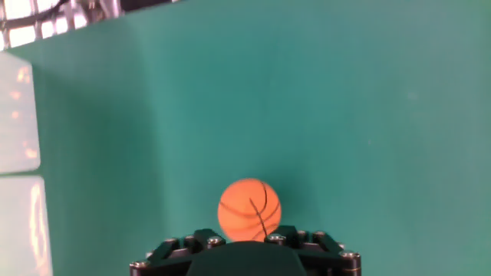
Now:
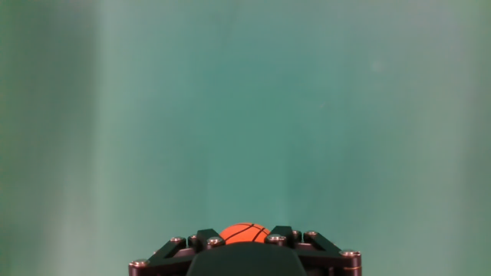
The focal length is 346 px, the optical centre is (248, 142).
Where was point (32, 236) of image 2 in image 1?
out of view
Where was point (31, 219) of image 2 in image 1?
out of view
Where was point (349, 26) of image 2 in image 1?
[390, 90]
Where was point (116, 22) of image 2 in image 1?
[166, 131]
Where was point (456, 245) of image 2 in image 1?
out of view
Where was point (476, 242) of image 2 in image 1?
out of view
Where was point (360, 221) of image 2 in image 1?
out of view
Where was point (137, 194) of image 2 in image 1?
out of view
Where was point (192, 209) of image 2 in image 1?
out of view
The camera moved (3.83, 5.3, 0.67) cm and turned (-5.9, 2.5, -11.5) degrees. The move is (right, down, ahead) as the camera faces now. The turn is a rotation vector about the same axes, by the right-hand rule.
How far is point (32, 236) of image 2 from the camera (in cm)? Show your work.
Match in image 1: out of view, so can't triangulate
Depth by eye ≈ 35.8 cm
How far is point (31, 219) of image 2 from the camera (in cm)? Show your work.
Match in image 1: out of view, so can't triangulate
Depth by eye ≈ 35.7 cm
